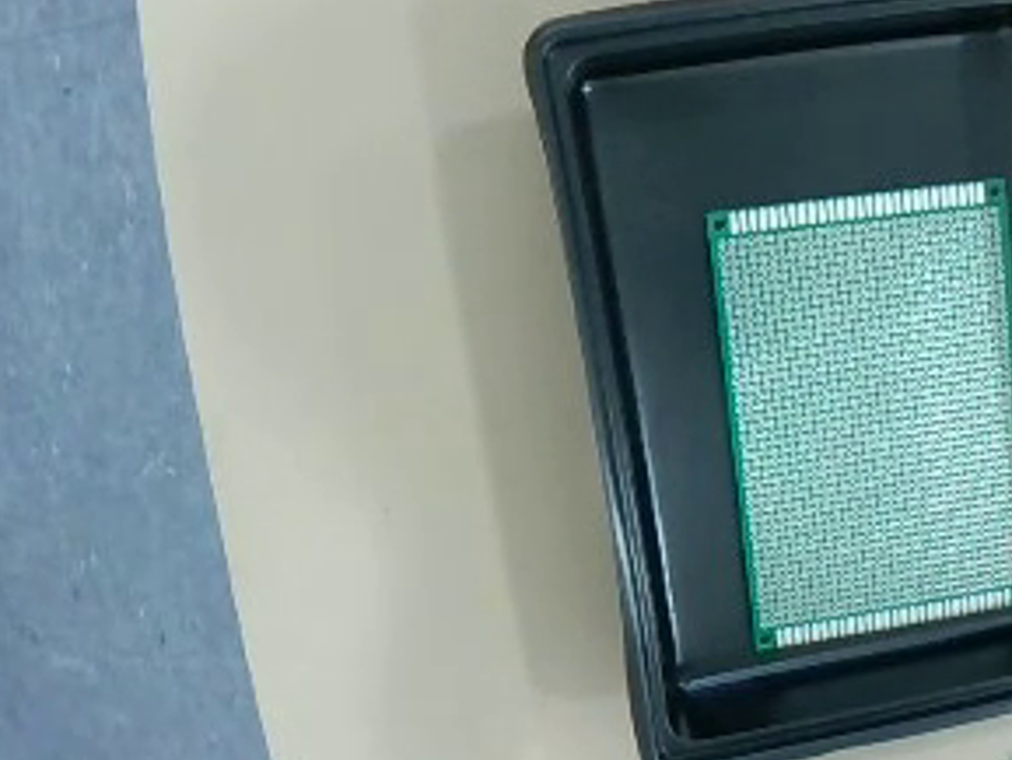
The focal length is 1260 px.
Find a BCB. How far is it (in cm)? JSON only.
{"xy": [870, 422], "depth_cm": 32.7}
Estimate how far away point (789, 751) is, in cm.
32.0
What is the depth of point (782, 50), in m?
0.299
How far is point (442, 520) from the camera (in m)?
0.324
